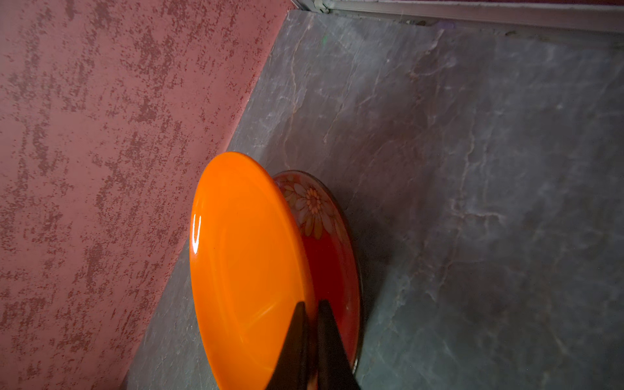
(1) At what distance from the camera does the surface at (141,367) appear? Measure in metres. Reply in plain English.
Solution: Looking through the camera, the surface at (141,367) is about 0.469 metres away.
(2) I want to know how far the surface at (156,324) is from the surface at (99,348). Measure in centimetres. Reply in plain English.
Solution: From the surface at (156,324) to the surface at (99,348) it is 21.6 centimetres.
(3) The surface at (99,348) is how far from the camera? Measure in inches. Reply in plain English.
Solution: The distance between the lens and the surface at (99,348) is 20.5 inches.
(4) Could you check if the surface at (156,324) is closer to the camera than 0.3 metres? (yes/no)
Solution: No
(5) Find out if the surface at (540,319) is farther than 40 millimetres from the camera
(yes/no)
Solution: Yes
